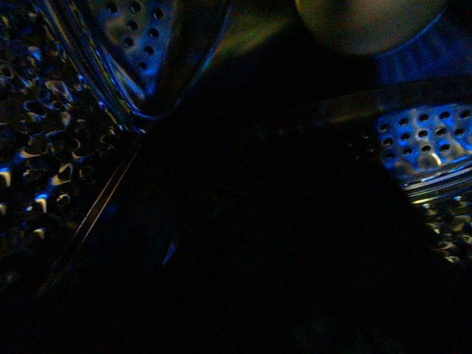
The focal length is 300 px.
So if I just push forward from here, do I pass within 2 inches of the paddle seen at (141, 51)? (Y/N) N
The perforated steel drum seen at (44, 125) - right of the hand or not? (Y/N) N
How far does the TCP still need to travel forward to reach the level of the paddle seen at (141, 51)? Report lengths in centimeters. 23.0 centimeters
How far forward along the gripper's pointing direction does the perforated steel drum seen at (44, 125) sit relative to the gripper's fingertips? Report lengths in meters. 0.152 meters
